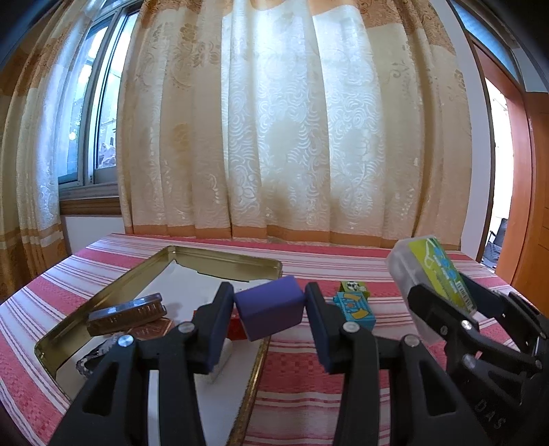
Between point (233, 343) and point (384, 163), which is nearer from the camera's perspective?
point (233, 343)

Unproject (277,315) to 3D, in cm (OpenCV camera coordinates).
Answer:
(0.5, 4.6, 11.3)

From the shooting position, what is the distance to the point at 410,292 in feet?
0.35

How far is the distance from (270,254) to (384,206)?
326mm

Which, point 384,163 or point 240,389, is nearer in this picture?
point 240,389

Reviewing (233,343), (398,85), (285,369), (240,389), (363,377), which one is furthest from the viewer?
(398,85)

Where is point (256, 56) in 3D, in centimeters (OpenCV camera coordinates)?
(-3.2, -46.7, 40.1)

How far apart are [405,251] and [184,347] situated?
0.460ft

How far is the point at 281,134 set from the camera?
0.46 meters

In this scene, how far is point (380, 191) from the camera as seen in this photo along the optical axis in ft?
1.54

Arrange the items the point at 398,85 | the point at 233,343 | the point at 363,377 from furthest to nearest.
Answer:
the point at 398,85, the point at 233,343, the point at 363,377

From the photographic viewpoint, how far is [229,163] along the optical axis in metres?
0.45

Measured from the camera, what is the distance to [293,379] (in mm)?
167

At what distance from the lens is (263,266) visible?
0.31 metres

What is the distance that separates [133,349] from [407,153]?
24.26 inches

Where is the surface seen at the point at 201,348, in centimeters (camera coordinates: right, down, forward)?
(-2.6, 4.3, 6.9)

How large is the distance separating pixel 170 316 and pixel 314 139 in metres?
0.43

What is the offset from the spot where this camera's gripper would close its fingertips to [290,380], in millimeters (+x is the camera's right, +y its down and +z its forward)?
(22, 106, 36)

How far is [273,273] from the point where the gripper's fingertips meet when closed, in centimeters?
17.8

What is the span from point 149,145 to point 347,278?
548mm

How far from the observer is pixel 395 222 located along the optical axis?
1.656ft

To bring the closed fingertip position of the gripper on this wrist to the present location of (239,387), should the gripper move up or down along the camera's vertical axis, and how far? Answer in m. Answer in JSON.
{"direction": "down", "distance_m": 0.103}

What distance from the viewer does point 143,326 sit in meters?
0.18

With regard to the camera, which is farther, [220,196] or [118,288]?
[220,196]

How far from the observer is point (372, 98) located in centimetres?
37.9

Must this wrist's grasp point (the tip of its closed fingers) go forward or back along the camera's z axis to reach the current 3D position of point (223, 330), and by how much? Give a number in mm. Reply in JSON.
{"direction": "back", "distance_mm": 41}

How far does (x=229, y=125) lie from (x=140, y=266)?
341 millimetres
